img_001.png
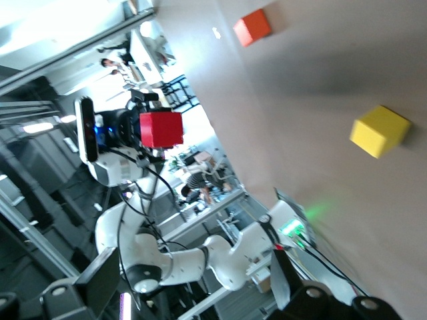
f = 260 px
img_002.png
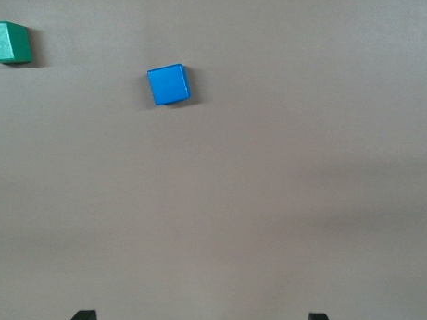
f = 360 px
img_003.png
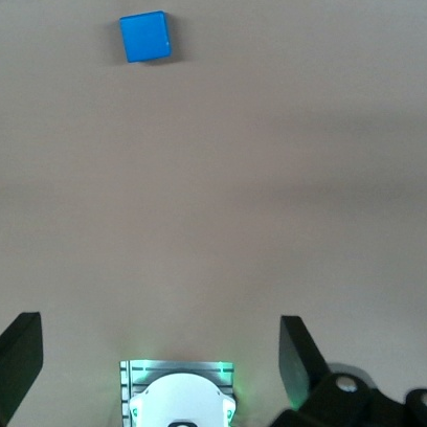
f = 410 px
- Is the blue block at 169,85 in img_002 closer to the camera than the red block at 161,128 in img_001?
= No
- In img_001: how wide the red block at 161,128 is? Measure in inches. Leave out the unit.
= 2.4
